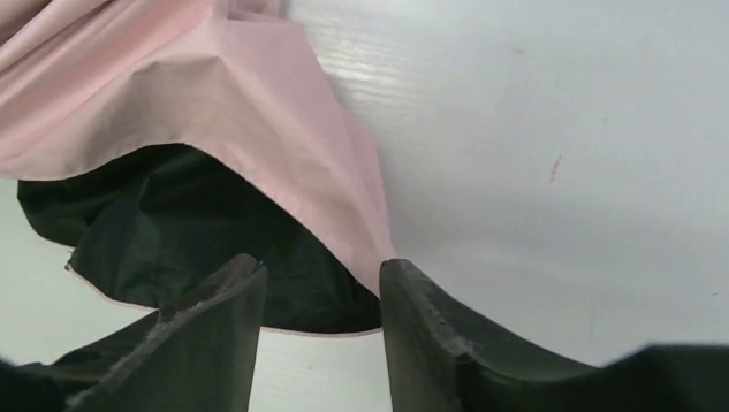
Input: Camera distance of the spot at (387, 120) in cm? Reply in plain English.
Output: From the viewpoint of this photo, the spot at (387, 120) is 27.5cm away.
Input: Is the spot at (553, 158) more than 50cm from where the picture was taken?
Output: no
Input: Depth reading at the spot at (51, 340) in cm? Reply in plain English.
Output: The spot at (51, 340) has a depth from the camera of 30.2cm.
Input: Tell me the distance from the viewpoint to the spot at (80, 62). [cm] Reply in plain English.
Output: The spot at (80, 62) lies at roughly 17.8cm from the camera.
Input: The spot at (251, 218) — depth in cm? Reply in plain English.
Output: The distance between the lens and the spot at (251, 218) is 22.6cm.
